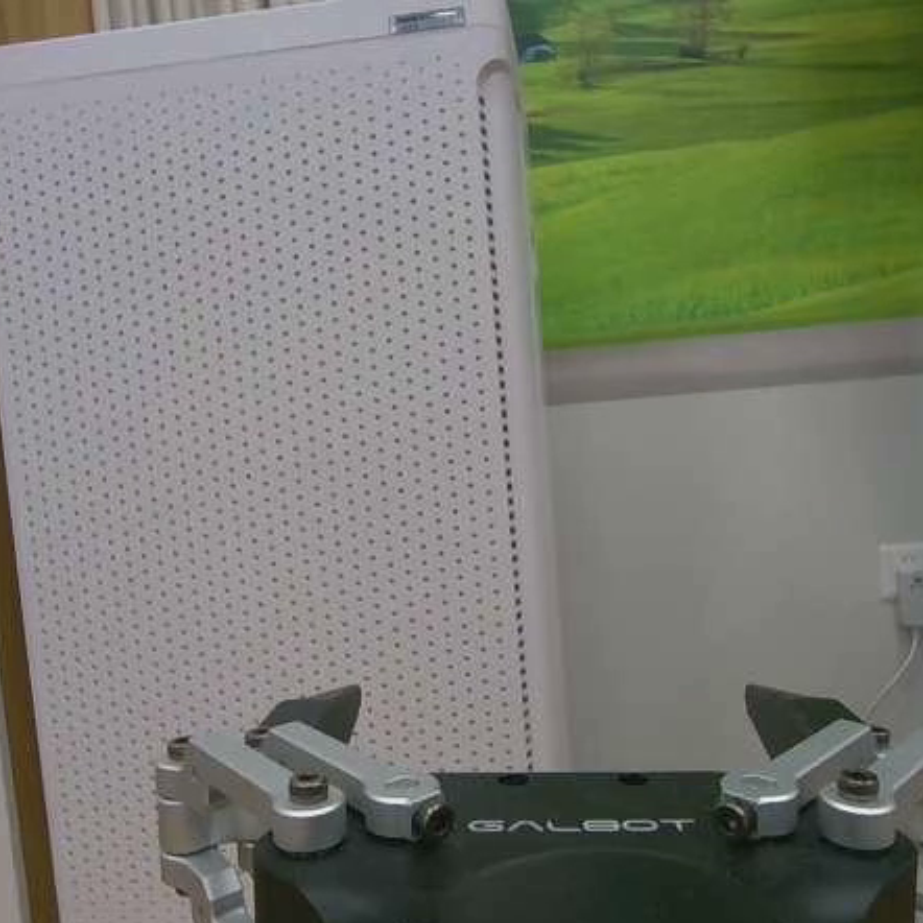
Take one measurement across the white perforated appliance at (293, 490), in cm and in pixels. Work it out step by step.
True size: about 55.9 cm
Edge pixels: (15, 526), (543, 458)
Size in pixels = sqrt((543 - 15)^2 + (526 - 458)^2) = 532 px
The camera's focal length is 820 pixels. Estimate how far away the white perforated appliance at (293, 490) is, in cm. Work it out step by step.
Depth = focal length * true size / size in pixels = 820 * 55.9 / 532 = 86.2 cm
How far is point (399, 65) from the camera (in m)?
0.770
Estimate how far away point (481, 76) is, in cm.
76.6
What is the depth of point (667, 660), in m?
1.323
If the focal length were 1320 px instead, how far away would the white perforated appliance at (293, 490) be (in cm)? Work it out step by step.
Depth = focal length * true size / size in pixels = 1320 * 55.9 / 532 = 138.7 cm
